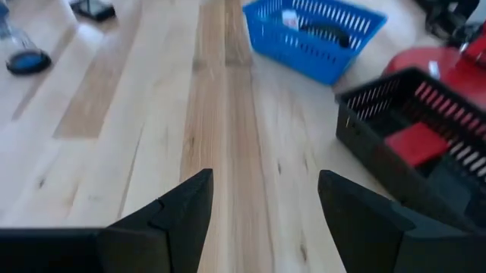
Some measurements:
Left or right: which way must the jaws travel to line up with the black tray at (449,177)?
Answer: I'd say right.
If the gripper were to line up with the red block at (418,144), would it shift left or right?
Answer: That's right.
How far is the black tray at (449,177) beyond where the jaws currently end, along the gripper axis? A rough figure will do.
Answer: 98 mm from the fingertips.
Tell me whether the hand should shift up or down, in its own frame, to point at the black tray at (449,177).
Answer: Go down.
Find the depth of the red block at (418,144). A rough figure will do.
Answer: Its depth is about 235 mm.
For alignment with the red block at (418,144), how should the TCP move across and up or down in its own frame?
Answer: Shift 157 mm right and 33 mm down.
